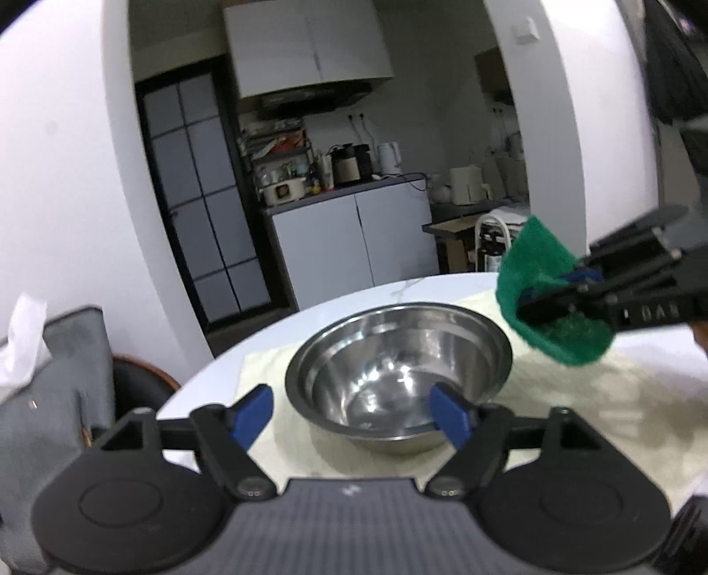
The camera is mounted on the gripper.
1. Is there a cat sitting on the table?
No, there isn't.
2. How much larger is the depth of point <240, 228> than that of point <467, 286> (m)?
1.7
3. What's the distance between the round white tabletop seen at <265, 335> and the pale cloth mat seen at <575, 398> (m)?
0.3
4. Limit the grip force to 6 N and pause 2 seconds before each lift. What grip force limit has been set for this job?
6 N
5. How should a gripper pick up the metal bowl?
Pinch it gently by the rim and keep it level while lifting.
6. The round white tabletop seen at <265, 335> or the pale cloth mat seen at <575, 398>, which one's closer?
pale cloth mat
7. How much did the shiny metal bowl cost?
Can't tell from the photo.
